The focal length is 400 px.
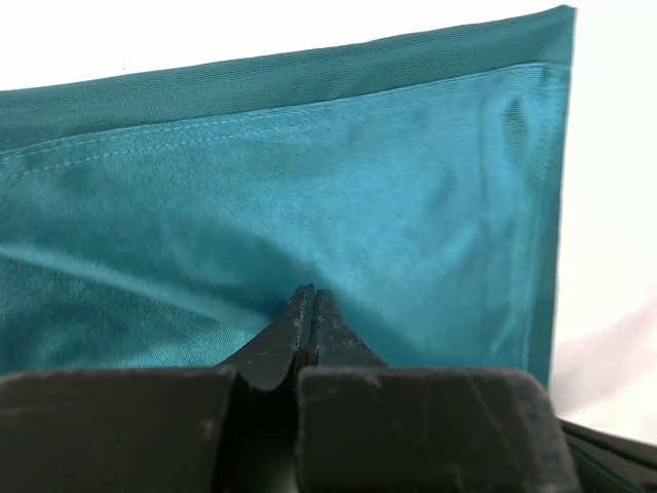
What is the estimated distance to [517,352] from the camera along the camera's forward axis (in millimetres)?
223

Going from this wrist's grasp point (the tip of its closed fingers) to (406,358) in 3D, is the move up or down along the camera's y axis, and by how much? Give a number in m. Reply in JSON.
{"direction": "down", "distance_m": 0.037}

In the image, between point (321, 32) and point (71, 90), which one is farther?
point (321, 32)

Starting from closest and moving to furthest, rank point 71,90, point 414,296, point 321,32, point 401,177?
point 71,90 < point 321,32 < point 401,177 < point 414,296

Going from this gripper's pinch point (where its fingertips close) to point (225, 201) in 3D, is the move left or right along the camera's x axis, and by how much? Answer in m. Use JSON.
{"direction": "left", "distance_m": 0.031}

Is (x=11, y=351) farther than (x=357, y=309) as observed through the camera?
No

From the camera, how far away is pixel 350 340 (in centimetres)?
9.2

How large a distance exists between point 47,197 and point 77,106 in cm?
2.8

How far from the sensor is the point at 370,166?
158 mm

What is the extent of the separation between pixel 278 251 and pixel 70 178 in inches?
2.79

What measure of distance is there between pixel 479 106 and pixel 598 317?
16.5 cm

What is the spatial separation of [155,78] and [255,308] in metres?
0.09

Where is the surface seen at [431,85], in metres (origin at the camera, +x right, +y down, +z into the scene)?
(0.038, -0.063, 0.151)

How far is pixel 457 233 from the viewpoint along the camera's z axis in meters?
0.18

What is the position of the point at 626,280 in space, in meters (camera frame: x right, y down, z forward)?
(0.178, 0.017, 0.240)

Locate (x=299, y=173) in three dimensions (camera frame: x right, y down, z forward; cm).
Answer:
(-1.2, -2.9, 14.7)

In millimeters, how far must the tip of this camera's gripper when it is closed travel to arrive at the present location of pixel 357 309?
35

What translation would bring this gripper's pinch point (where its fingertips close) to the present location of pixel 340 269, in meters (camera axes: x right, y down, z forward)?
(0.010, -0.009, 0.019)

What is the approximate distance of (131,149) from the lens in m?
0.12

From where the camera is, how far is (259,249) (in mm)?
149

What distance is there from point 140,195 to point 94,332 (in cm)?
5.2

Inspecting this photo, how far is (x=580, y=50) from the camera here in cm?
17.3

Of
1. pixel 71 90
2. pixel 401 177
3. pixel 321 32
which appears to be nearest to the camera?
pixel 71 90

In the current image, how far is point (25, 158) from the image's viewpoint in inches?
4.42

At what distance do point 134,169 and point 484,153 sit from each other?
5.36 inches

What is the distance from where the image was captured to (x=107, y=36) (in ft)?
0.39

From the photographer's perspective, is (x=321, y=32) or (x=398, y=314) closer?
(x=321, y=32)
